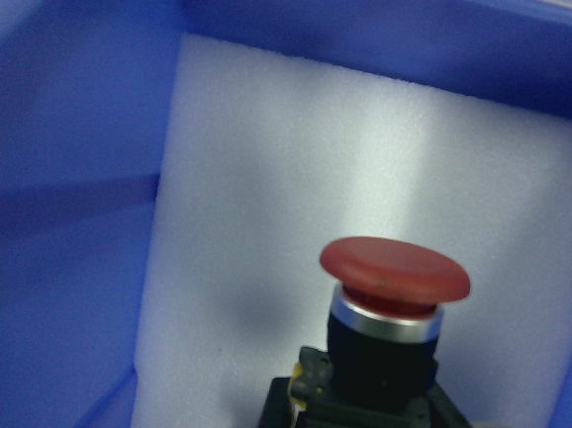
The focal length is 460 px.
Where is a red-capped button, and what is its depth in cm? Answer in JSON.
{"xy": [394, 277], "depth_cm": 11.9}
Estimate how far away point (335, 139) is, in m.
0.175
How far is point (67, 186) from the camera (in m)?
0.120
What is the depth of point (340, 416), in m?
0.121
